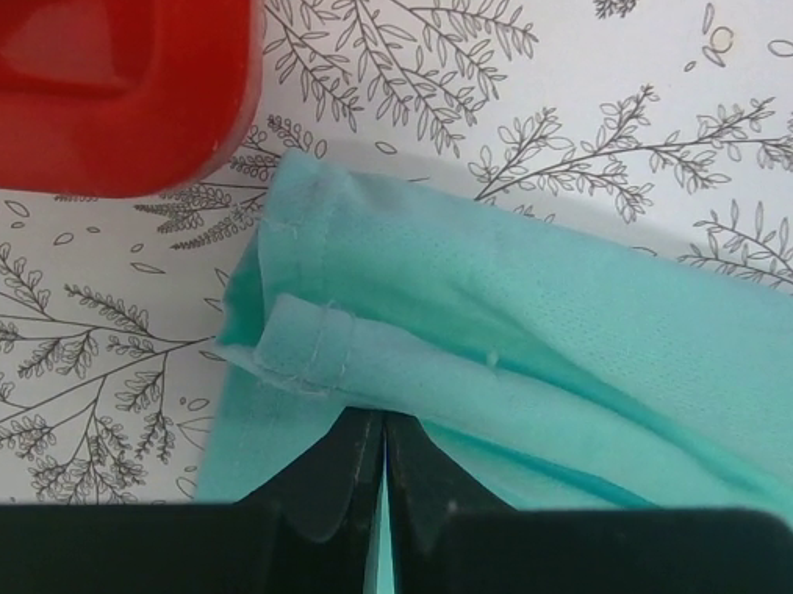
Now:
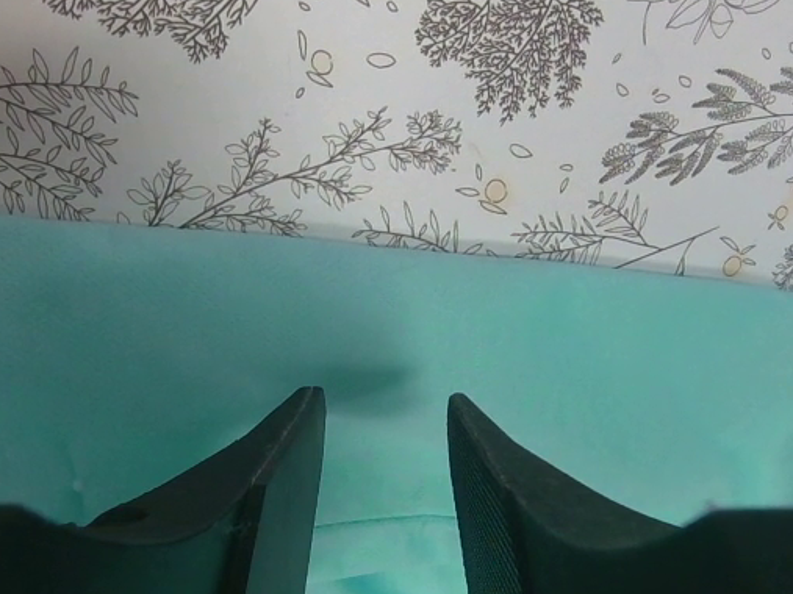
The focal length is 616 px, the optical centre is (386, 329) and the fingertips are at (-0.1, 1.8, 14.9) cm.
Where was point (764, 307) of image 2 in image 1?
out of view
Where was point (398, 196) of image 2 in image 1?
[755, 194]
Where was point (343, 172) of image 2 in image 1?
[706, 156]
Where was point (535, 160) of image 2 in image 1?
out of view
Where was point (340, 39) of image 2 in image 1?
[747, 19]
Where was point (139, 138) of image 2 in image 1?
[526, 79]
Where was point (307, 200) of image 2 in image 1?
[661, 177]
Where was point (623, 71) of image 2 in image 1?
out of view
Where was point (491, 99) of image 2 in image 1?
out of view
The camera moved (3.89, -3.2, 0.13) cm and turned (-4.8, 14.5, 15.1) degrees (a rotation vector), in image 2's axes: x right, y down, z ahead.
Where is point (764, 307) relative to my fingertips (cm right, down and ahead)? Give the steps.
Match in image 1: out of view, so can't triangulate
Depth by eye ≈ 23.3 cm
Right of the camera ≈ 14.5 cm
Down from the camera ≈ -0.9 cm
Offset = (right, down, depth) − fingertips = (14.5, -0.9, 23.3) − (-0.1, 1.8, 14.9) = (14.6, -2.7, 8.4) cm
Would the fingertips close on that exact spot? no
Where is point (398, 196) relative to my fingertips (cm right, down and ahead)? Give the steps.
Match in image 1: (755, 194)
Lens distortion: small
Corrected for the turn = (755, 194) rotated by (4.8, -14.5, -15.1) degrees = (527, 90)
Disparity in x = 527 − 398 = 129 px
Pixels from centre = 527 − 386 = 141 px
Depth = (focal length × move right − pixels from centre × move ahead) / disparity = (616 × 3.89 − 141 × 0.13) / 129 = (2396.24 − 18.33) / 129 = 2377.91 / 129 = 18.4 cm
Right of the camera = (x − centre x) × depth / focal length = (398 − 386) × 18.4 / 616 = 0.4 cm
Down from the camera = (y − centre y) × depth / focal length = (196 − 329) × 18.4 / 616 = -4.0 cm
Offset = (right, down, depth) − fingertips = (0.4, -4.0, 18.4) − (-0.1, 1.8, 14.9) = (0.5, -5.8, 3.5) cm
Would the fingertips close on that exact spot? no
